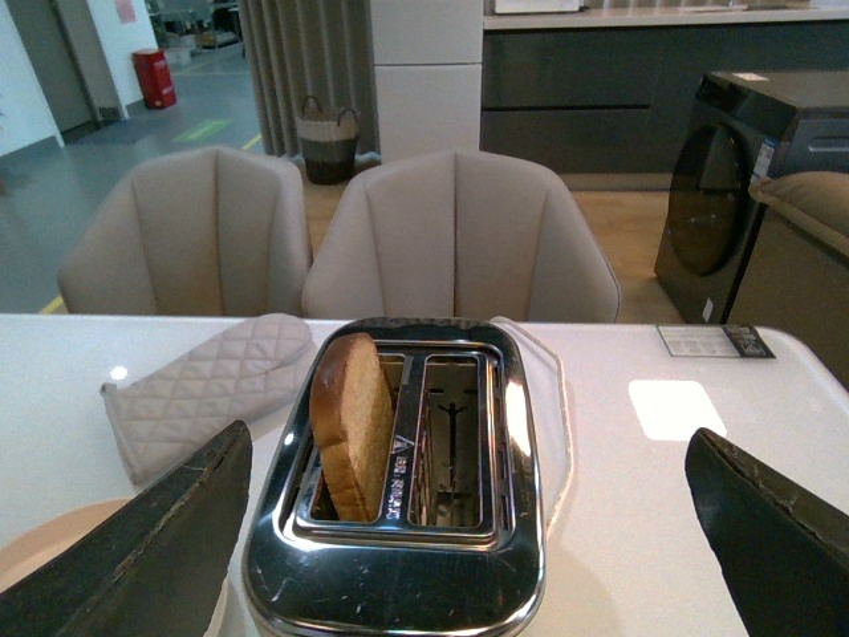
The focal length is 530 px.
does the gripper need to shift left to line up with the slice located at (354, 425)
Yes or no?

Yes.

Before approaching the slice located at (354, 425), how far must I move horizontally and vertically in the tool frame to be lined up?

Left by 49 millimetres, down by 134 millimetres.

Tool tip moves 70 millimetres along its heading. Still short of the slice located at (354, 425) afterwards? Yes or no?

Yes.

